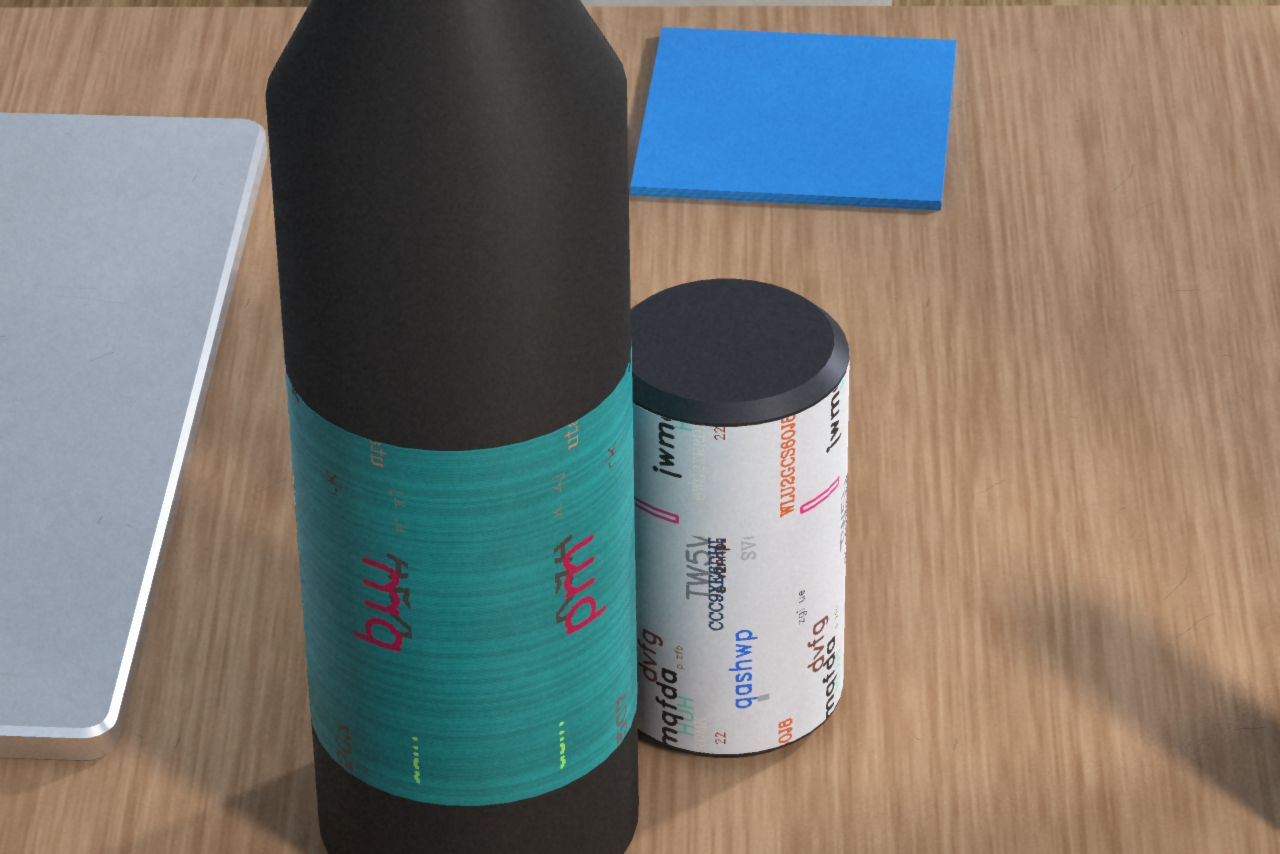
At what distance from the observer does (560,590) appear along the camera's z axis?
111.1cm

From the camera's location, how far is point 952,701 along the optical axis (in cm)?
123.7

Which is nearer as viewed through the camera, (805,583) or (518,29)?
(518,29)

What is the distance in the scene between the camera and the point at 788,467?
1159 millimetres

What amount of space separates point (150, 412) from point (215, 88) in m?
0.208

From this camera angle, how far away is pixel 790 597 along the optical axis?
3.890ft

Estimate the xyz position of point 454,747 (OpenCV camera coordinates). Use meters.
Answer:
(-0.048, 0.083, 1.131)

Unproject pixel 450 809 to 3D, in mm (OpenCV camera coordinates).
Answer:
(-50, 100, 1144)

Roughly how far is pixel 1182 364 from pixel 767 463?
0.255 m

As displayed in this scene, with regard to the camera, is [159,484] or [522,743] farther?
[159,484]

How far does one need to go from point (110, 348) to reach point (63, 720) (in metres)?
0.180

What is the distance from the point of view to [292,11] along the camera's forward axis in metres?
1.550

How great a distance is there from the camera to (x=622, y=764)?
116.8 centimetres

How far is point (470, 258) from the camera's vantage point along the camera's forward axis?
1042 mm

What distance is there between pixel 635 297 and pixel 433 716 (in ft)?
0.999

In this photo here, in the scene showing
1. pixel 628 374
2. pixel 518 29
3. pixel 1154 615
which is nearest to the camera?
pixel 518 29

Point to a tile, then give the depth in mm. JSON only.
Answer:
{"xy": [797, 119], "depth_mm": 1481}

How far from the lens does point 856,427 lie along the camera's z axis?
4.409 feet
